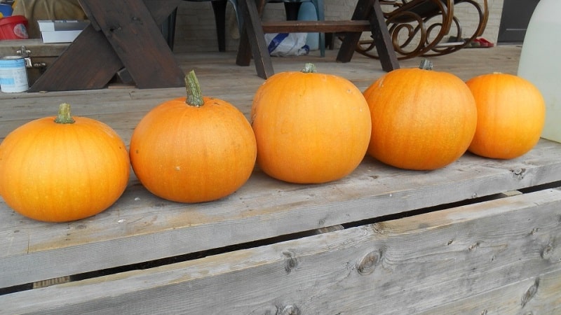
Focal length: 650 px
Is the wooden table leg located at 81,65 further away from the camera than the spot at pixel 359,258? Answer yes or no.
Yes.

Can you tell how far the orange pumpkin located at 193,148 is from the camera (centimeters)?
Roughly 134.2 centimeters.

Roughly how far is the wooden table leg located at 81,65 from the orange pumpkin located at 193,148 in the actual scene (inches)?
Roughly 42.8 inches.

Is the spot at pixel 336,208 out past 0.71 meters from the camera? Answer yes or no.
Yes.

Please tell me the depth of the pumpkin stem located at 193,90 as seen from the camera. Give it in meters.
Roughly 1.373 meters.

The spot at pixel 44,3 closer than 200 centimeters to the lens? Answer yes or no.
No.

